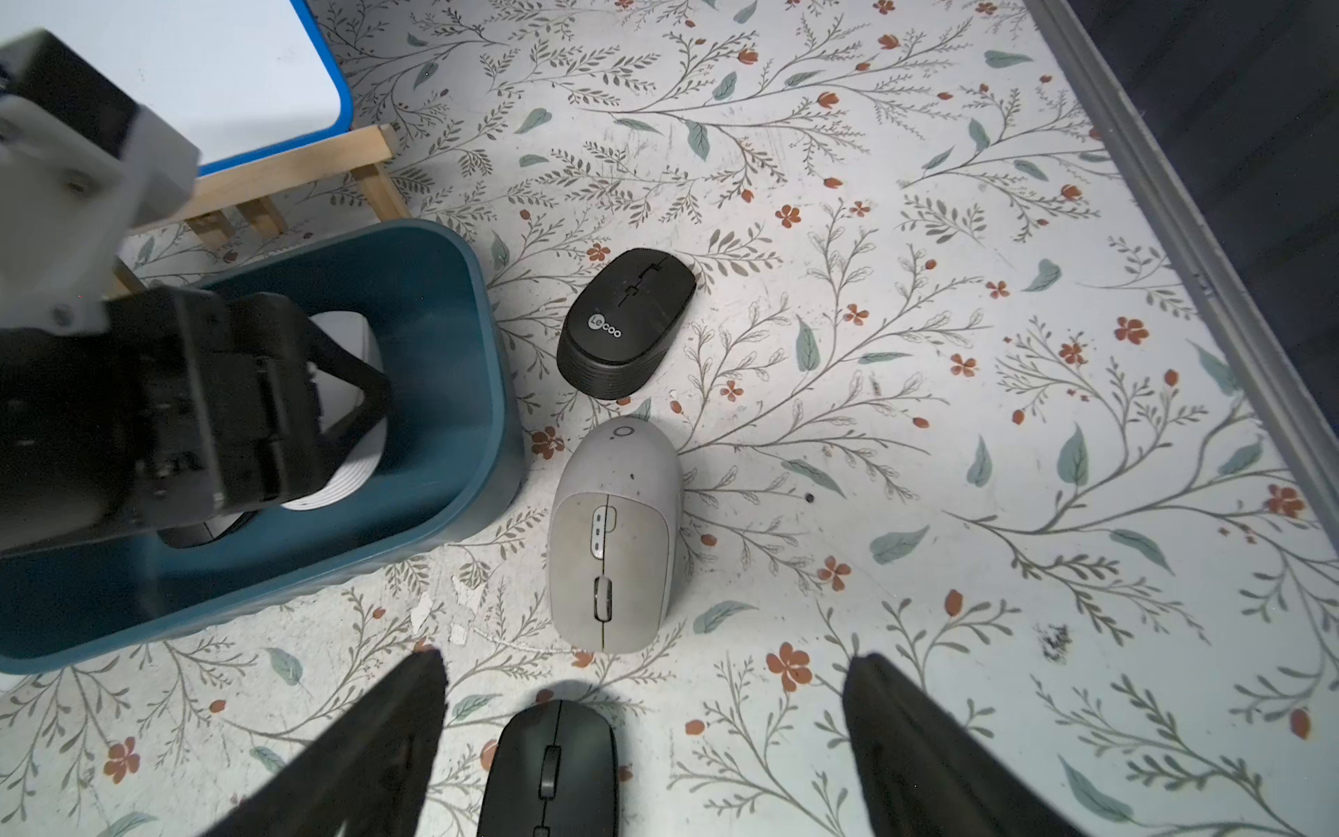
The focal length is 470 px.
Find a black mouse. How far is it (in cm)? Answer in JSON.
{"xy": [551, 794], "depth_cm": 18.9}
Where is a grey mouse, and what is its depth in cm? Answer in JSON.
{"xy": [621, 486], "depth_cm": 21.7}
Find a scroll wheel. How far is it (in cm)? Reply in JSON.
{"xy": [602, 582], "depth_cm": 21.0}
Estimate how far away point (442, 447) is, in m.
0.270
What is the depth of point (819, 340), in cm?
27.8
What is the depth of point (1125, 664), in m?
0.209
